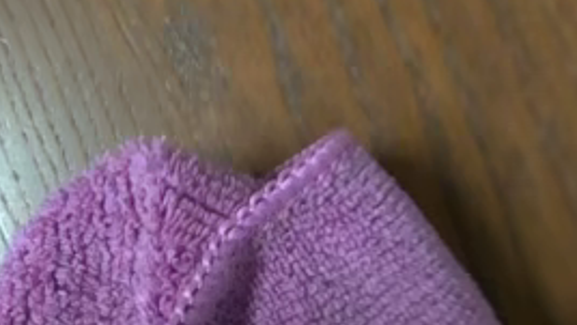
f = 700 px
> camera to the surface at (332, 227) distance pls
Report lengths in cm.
Roughly 11.7 cm.
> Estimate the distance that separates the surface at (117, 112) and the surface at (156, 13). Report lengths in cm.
Roughly 2.4 cm.
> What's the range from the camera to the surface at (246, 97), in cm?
Roughly 15.5 cm.
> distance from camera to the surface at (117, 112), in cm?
Roughly 15.4 cm.
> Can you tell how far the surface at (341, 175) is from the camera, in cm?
Roughly 11.6 cm.
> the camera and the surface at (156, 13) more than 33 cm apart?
No.
